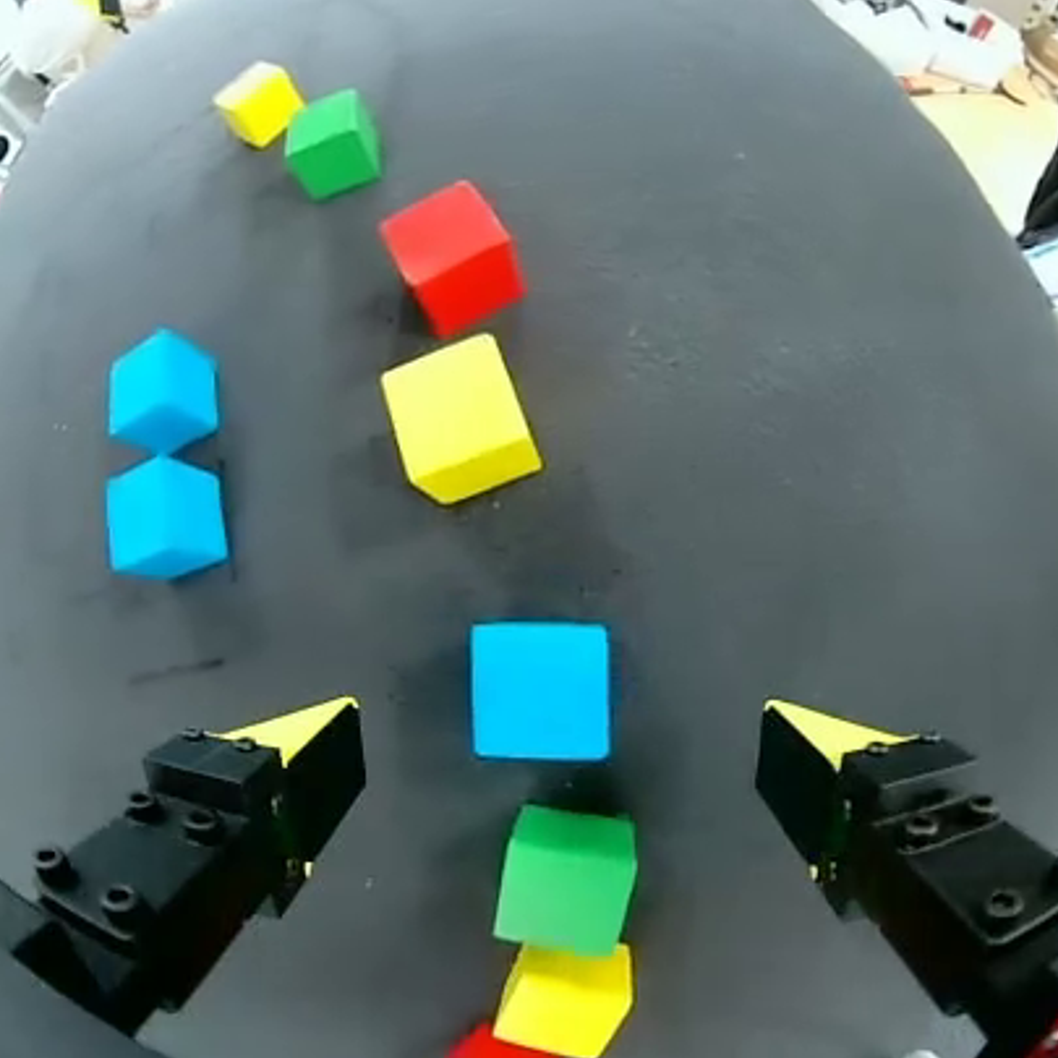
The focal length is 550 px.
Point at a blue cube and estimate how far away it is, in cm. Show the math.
Pixel: (544, 690)
Edges: (471, 693), (609, 693)
Size in pixels = 609 - 471 = 138 px
Real size ≈ 3.1 cm
Depth = focal length * real size / size in pixels = 550 * 3.1 / 138 = 12.4 cm
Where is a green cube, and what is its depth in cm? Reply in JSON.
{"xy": [565, 881], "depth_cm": 10.8}
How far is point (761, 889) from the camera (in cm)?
12.7
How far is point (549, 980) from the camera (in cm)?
10.3
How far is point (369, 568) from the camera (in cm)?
15.5
